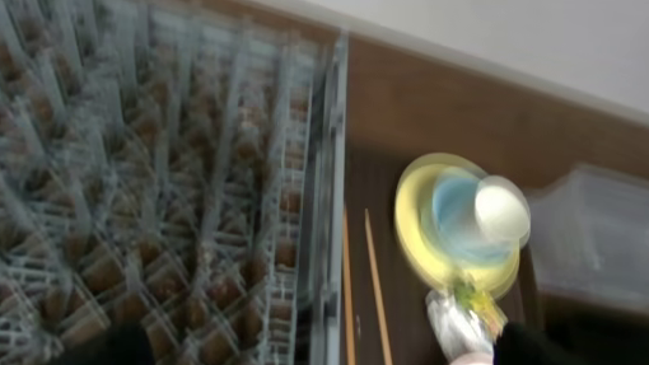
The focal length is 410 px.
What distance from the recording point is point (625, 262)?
24.35 inches

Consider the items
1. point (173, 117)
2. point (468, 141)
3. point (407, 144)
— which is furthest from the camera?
point (468, 141)

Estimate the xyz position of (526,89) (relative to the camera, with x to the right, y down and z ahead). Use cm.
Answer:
(35.4, -16.3, 72.8)

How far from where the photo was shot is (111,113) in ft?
1.368

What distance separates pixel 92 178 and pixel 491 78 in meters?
0.620

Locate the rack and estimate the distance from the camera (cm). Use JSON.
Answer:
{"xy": [103, 193], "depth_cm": 38.9}

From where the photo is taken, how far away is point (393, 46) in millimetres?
652

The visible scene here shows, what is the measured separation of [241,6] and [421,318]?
0.468m

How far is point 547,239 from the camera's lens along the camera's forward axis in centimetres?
54.6

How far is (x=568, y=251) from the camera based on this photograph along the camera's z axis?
1.648 feet

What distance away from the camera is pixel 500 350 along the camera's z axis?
9.3cm

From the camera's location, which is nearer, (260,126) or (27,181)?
(27,181)

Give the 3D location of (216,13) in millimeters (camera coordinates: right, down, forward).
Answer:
(-143, -224, 551)

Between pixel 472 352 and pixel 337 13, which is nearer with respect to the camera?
pixel 472 352

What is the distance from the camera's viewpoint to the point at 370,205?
50.5 cm

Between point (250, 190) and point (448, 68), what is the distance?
0.413 meters

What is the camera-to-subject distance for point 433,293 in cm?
48.2

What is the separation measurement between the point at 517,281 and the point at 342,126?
32.1cm
